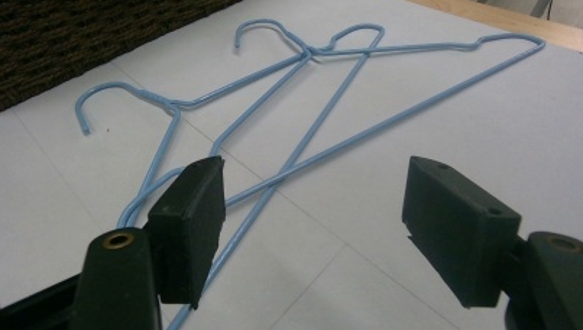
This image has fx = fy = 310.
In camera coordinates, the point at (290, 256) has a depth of 173mm.
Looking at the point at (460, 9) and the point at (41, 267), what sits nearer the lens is the point at (41, 267).
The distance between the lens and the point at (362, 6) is 366mm.
